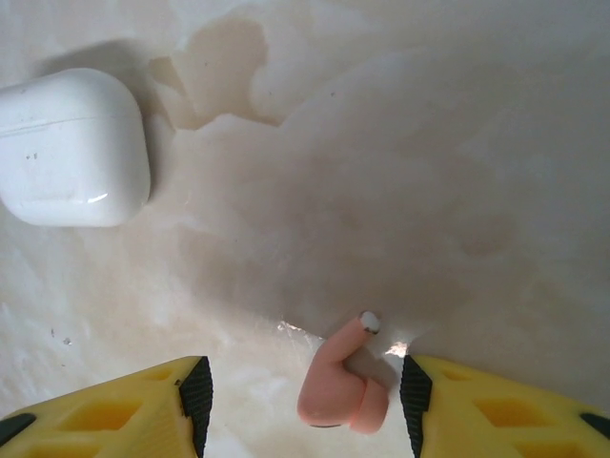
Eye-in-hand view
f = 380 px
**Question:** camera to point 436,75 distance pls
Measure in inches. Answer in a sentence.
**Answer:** The camera is separated from point 436,75 by 3.0 inches.

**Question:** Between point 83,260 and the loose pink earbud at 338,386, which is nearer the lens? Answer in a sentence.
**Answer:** Between the loose pink earbud at 338,386 and point 83,260, the one more in the foreground is the loose pink earbud at 338,386.

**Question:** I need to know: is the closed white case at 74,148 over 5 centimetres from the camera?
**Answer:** Yes.

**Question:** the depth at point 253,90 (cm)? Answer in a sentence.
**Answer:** Point 253,90 lies at roughly 9.5 centimetres from the camera.

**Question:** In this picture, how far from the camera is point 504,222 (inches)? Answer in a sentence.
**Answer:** Point 504,222 sits 3.0 inches from the camera.

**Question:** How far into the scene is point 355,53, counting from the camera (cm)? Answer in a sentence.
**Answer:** Looking through the camera, point 355,53 is about 8.2 centimetres away.

